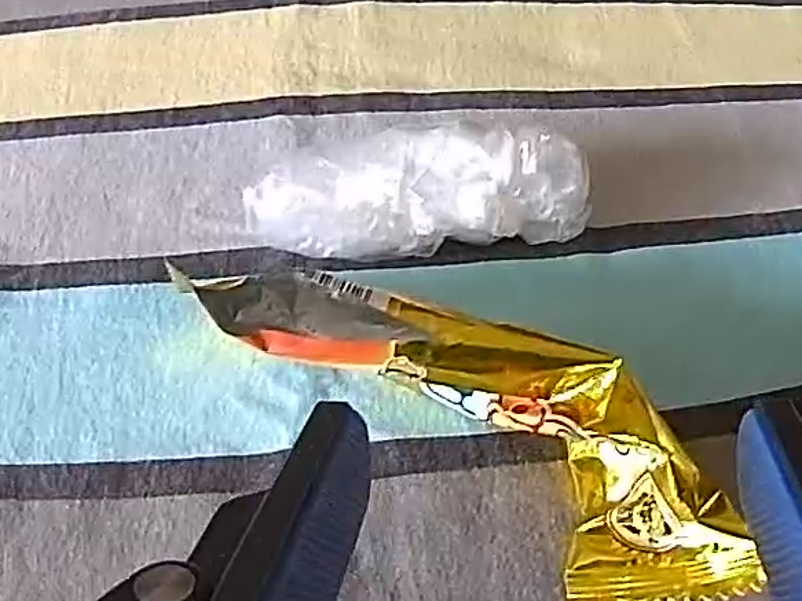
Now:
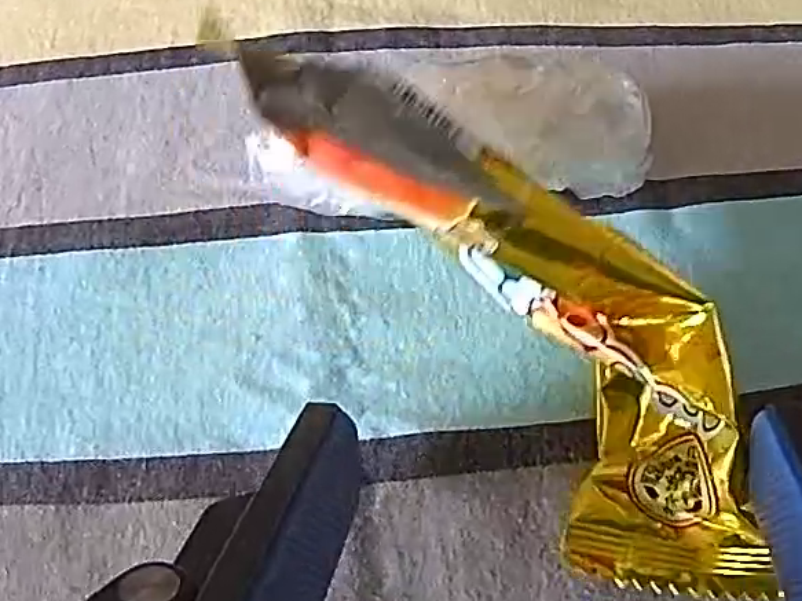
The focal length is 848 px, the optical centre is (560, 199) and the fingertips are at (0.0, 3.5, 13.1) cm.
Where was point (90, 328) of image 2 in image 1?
[108, 350]
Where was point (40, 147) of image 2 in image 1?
[59, 194]
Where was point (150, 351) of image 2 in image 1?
[161, 371]
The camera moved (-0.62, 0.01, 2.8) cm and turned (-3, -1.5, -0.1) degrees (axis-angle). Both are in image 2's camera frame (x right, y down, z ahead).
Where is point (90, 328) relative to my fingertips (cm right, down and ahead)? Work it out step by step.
In image 1: (108, 350)
Lens distortion: noticeable, but triangulation still works here
With the camera's turn undone = (108, 350) rotated by (3, 1.5, 0.1) degrees = (139, 302)
Disparity in x = 139 - 90 = 49 px
Pixels from centre = 139 - 560 = -421 px
Depth = (focal length * move right - pixels from centre * move ahead) / disparity = (848 * (-0.62) - (-421) * 2.8) / 49 = (-525.76 - (-1178.8)) / 49 = 653.04 / 49 = 13.3 cm
Right of the camera: about -8.4 cm
Down from the camera: about 2.3 cm
From the fingertips = (right, down, depth) - fingertips = (-8.4, 2.3, 13.3) - (0.0, 3.5, 13.1) = (-8.4, -1.2, 0.2) cm
If I closed now, would that point be between the fingertips? no
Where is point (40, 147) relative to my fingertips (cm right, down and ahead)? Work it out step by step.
In image 1: (59, 194)
Lens distortion: noticeable, but triangulation still works here
With the camera's turn undone = (59, 194) rotated by (3, 1.5, 0.1) degrees = (88, 149)
Disparity in x = 88 - 40 = 48 px
Pixels from centre = 88 - 560 = -472 px
Depth = (focal length * move right - pixels from centre * move ahead) / disparity = (848 * (-0.62) - (-472) * 2.8) / 48 = (-525.76 - (-1321.6)) / 48 = 795.84 / 48 = 16.6 cm
Right of the camera: about -11.8 cm
Down from the camera: about -1.2 cm
From the fingertips = (right, down, depth) - fingertips = (-11.8, -1.2, 16.6) - (0.0, 3.5, 13.1) = (-11.8, -4.7, 3.5) cm
If I closed now, would that point be between the fingertips? no
